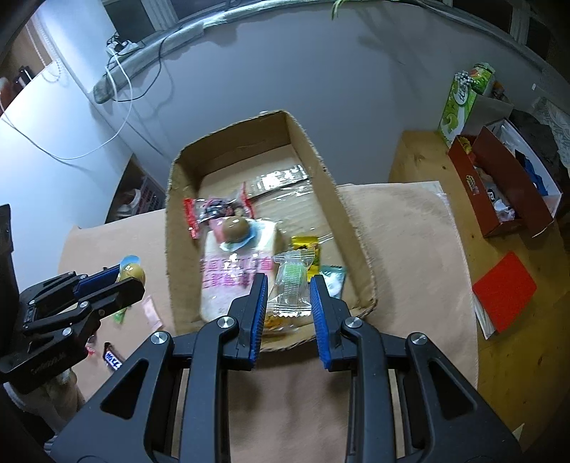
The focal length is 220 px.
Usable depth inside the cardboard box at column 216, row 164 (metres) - 0.06m
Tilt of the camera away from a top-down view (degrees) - 26°
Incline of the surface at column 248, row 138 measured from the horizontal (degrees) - 83°
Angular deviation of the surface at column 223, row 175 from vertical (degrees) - 87°
